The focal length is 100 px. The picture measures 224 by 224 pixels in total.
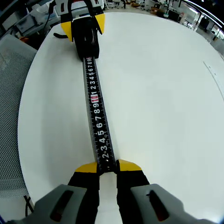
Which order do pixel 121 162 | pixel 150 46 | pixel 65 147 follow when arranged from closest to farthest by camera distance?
pixel 121 162
pixel 65 147
pixel 150 46

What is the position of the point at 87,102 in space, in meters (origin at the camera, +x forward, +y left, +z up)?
(0.137, 0.035, 0.014)

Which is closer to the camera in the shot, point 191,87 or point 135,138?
point 135,138

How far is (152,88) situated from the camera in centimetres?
15.8

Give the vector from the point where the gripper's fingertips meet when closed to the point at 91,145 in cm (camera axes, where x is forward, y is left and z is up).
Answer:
(0.6, 2.9, 2.0)

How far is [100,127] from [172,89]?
14.8 cm

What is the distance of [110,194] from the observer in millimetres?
106

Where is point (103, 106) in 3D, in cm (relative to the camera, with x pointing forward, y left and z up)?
(13.5, 1.1, 0.8)

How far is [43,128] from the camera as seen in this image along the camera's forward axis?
13.7cm

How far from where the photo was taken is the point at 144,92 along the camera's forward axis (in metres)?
0.155

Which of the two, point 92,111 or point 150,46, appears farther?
point 150,46

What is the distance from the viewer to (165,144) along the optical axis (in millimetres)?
129

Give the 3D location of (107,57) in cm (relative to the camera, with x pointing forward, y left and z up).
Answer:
(18.3, 0.8, 11.3)

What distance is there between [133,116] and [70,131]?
3.78 inches

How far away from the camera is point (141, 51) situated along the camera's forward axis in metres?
0.191

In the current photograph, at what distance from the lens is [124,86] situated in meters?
0.159

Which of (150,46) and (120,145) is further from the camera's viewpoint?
(150,46)

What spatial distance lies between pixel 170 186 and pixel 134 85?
18.5 centimetres

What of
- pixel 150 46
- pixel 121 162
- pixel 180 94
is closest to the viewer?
pixel 121 162

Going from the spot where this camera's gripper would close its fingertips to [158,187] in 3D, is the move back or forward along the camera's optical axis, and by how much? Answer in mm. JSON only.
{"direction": "back", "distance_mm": 74}

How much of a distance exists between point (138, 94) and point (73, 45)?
21.5cm

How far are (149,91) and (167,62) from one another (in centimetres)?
10.7

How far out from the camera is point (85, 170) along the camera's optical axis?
0.080 m

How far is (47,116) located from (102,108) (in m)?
0.098

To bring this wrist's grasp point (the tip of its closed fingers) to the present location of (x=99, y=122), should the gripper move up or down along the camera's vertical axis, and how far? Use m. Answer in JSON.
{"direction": "up", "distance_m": 0.053}

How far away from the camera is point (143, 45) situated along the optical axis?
200 mm

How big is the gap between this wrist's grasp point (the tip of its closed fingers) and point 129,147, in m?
0.031
